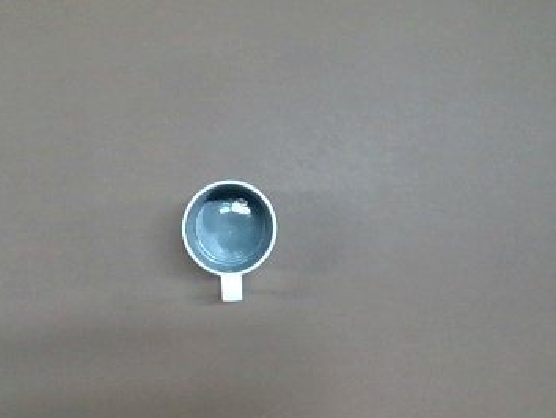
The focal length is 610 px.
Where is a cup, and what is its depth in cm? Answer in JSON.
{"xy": [230, 219], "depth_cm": 60.3}
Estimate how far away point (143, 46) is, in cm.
60.4
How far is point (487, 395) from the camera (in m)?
0.641
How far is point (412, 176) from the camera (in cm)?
61.6
